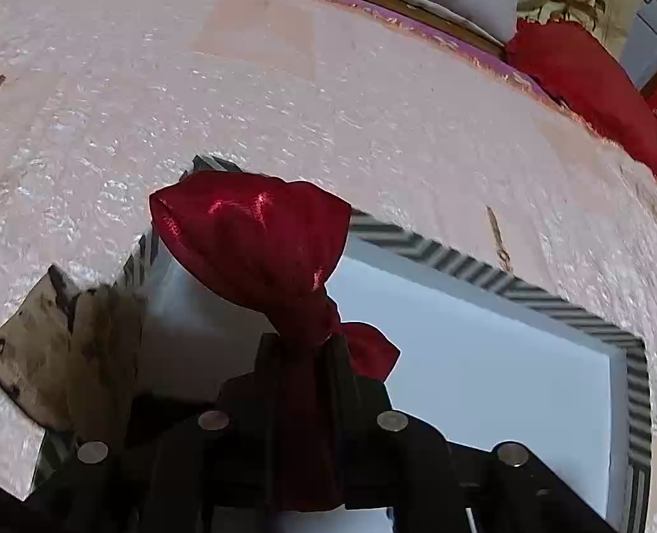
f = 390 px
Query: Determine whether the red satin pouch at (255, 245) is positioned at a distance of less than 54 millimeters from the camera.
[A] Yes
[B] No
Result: [B]
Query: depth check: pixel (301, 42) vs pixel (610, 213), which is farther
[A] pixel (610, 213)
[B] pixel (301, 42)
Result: [A]
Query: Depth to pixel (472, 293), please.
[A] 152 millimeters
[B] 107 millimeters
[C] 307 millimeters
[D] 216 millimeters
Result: [D]
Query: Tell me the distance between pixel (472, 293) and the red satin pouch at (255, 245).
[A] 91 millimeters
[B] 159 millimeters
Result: [B]
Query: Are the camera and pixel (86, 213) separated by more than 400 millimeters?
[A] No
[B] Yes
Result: [A]
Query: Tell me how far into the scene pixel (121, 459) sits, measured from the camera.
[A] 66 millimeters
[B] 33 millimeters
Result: [A]
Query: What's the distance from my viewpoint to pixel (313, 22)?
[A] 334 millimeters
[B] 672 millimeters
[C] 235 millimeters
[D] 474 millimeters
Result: [A]
